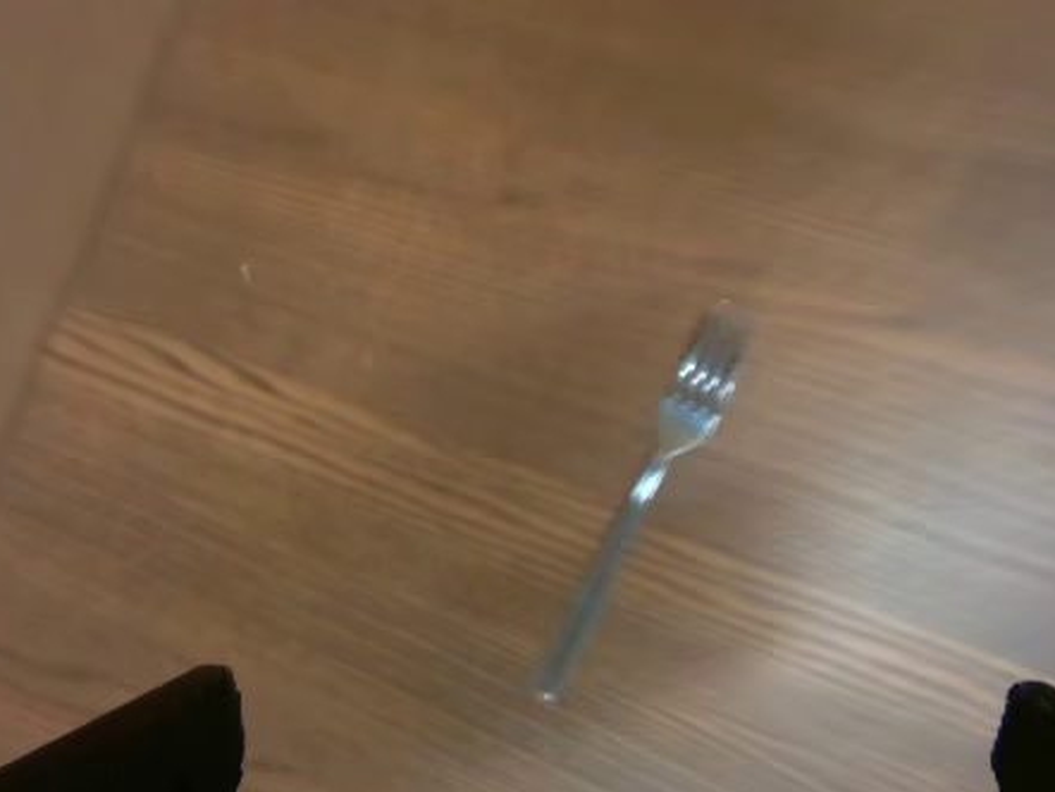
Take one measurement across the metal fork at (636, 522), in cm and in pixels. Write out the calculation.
True size ≈ 18.9 cm
Opposite edges: (550, 702), (739, 311)
Apparent size = √((739 - 550)² + (702 - 311)²) = 434 px
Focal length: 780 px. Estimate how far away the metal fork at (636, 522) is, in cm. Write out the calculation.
Depth = focal length · true size / apparent size = 780 · 18.9 / 434 = 34.0 cm
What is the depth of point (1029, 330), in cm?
32.5
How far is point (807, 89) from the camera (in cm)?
34.7
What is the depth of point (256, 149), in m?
0.378
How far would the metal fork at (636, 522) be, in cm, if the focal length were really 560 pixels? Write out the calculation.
Depth = focal length · true size / apparent size = 560 · 18.9 / 434 = 24.4 cm
